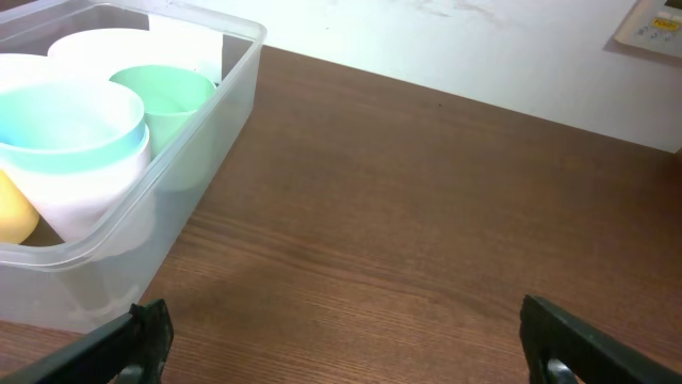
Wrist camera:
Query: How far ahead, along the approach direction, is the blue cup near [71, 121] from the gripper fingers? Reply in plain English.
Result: 146 mm forward.
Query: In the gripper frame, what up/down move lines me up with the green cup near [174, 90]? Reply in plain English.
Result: It's 29 mm up in the gripper's frame.
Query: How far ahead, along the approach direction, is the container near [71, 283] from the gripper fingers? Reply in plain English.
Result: 54 mm forward.
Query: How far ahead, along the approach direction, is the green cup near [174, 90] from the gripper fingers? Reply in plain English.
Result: 221 mm forward.
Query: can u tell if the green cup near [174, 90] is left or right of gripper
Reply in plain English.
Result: The green cup near [174, 90]? left.
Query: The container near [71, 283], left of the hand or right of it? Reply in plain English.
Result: I'd say left.
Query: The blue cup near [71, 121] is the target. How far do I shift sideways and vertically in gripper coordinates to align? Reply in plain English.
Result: Move the gripper 172 mm left and 20 mm up.
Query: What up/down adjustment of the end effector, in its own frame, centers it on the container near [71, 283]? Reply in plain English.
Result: It's 34 mm down.
